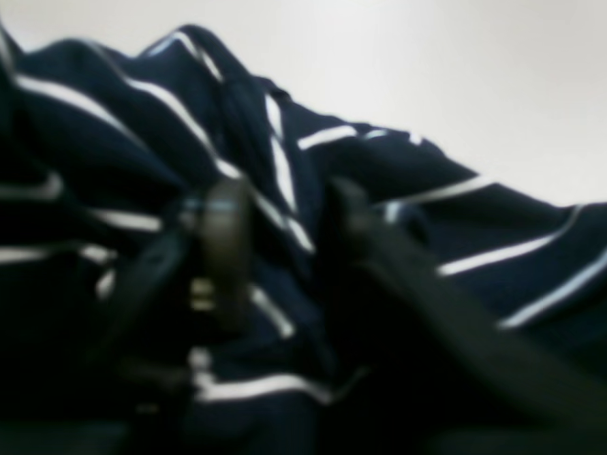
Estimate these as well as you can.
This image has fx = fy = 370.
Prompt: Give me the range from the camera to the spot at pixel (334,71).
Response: Approximately 16 cm.

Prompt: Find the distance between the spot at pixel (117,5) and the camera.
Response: Approximately 20 cm.

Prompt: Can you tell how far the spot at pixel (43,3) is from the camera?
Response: Approximately 22 cm.

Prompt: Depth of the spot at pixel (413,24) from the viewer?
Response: Approximately 16 cm.

